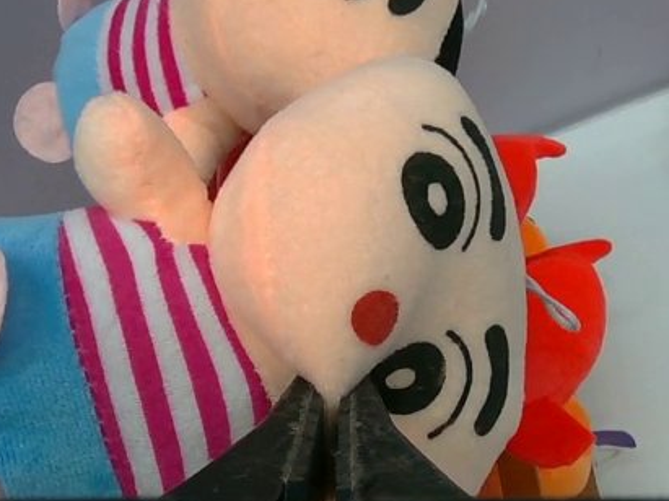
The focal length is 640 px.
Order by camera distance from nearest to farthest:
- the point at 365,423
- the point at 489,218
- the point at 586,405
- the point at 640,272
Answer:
the point at 365,423 → the point at 489,218 → the point at 586,405 → the point at 640,272

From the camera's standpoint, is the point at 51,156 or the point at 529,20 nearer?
the point at 51,156

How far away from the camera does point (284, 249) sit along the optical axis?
0.122 metres

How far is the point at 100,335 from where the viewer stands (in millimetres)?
128

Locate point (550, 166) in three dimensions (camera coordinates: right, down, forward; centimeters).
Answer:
(20.1, -7.7, 59.2)

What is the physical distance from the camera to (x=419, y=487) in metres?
0.078

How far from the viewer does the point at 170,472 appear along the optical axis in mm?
126

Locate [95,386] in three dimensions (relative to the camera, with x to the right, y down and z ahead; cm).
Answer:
(-4.8, 2.7, 12.6)

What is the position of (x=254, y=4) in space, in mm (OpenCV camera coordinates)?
(-24, -73, 200)

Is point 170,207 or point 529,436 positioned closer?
point 170,207

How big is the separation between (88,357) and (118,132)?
0.155ft

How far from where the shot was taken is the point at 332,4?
0.194 metres

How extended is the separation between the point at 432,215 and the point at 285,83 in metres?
0.086

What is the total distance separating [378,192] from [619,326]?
0.435 m

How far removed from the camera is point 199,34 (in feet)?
0.713

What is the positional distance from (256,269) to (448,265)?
44mm

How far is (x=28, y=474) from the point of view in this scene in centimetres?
12.1

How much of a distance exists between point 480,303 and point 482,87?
1.417 ft

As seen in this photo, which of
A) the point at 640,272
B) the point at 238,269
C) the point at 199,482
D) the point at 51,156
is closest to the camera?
the point at 199,482

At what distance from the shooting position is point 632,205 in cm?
54.7

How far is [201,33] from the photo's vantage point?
0.216m

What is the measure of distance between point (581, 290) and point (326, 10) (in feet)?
0.682

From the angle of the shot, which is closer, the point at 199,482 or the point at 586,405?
the point at 199,482
